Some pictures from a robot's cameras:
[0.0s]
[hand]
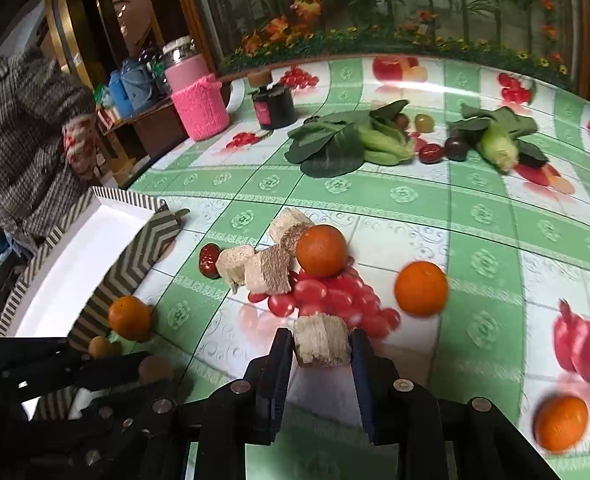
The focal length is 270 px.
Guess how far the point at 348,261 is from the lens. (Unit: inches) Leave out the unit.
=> 7
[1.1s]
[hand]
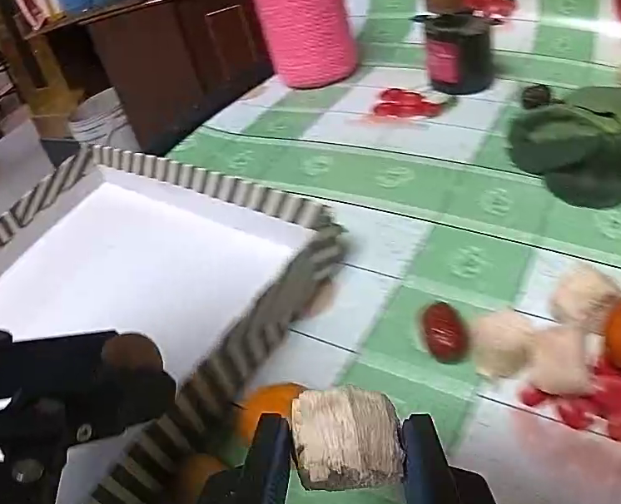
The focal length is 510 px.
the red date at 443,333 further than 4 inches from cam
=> yep
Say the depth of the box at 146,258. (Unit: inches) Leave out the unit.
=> 12
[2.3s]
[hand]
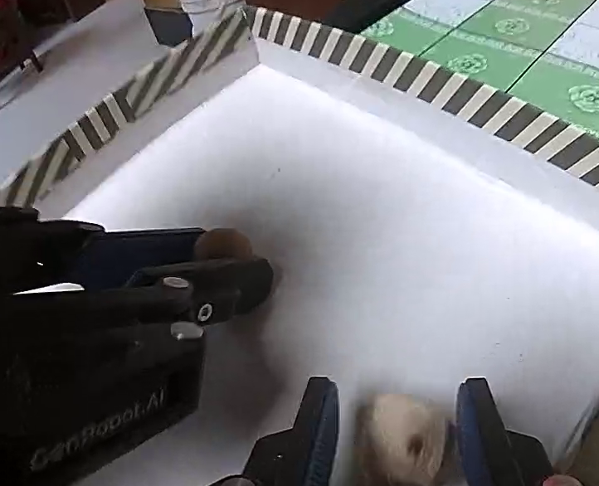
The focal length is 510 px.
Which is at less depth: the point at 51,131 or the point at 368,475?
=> point at 368,475
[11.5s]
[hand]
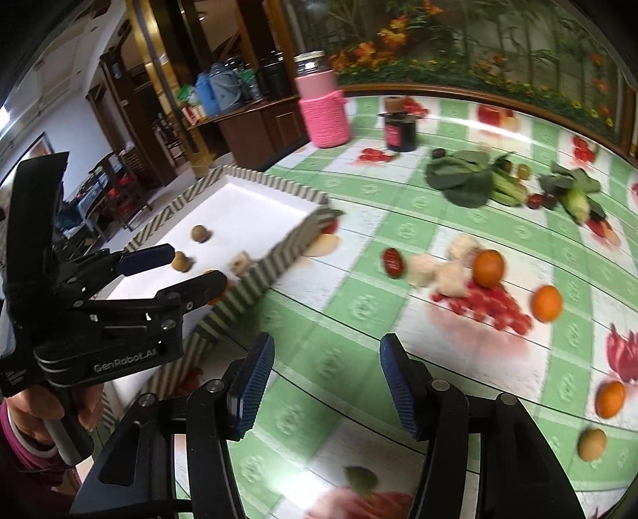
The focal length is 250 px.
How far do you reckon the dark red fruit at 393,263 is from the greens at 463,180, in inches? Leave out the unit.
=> 6
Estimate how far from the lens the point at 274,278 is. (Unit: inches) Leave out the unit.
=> 9
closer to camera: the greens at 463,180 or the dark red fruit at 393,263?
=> dark red fruit
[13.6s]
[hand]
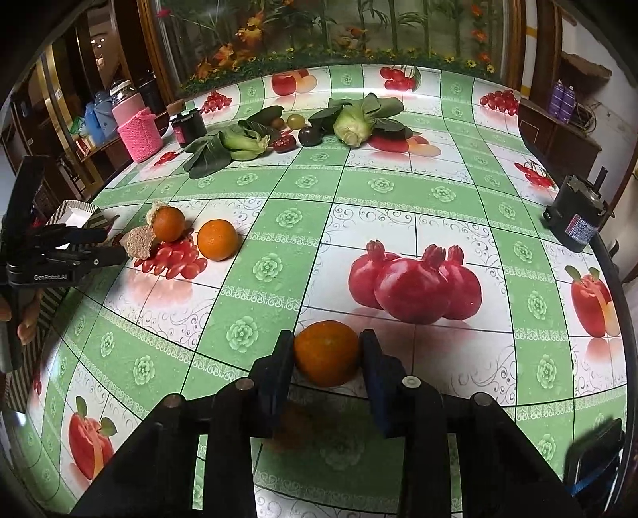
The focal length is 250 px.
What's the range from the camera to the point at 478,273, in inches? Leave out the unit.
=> 6
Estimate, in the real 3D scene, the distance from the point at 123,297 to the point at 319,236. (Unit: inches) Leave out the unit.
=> 7
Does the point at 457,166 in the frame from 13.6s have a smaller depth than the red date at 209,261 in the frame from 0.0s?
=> nope
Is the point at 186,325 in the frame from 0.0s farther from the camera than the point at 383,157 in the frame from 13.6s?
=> nope
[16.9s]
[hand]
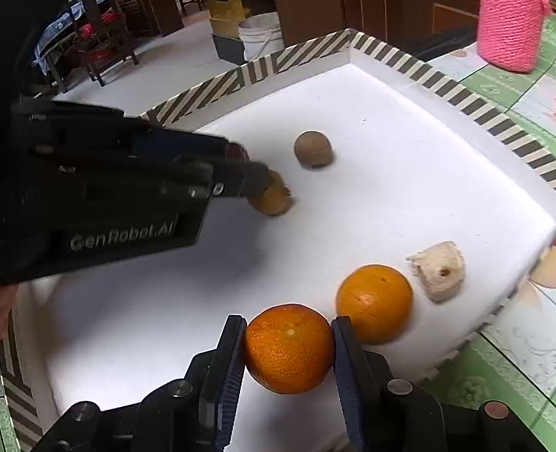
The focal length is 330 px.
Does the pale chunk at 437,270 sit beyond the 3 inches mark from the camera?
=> yep
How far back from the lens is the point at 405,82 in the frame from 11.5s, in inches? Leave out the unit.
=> 33
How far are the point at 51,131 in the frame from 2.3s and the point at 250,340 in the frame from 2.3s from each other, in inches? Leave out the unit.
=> 88
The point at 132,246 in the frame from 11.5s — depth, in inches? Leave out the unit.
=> 11
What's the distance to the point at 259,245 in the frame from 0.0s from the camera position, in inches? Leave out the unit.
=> 8
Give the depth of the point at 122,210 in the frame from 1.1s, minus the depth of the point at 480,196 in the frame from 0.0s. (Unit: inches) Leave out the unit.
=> 6
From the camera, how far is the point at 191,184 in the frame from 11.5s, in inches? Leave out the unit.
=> 101
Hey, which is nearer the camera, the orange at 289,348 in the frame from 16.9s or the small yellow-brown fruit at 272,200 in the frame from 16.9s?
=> orange
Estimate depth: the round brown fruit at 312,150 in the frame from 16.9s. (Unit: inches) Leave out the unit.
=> 8
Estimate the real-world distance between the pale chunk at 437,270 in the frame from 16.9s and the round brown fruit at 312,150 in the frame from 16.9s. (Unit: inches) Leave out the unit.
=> 4
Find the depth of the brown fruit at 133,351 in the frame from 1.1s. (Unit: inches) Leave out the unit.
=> 6
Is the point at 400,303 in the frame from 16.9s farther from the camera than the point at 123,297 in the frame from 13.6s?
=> nope
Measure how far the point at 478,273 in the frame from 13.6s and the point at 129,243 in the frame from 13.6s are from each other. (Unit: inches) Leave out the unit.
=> 11
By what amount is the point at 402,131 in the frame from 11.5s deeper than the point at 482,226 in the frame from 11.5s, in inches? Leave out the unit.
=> 4
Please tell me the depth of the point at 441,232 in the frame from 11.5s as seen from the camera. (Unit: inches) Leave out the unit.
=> 9
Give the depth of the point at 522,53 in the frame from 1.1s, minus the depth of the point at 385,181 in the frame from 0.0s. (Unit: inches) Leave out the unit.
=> 8
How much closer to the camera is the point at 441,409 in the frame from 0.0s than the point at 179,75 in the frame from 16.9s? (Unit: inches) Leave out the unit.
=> 82
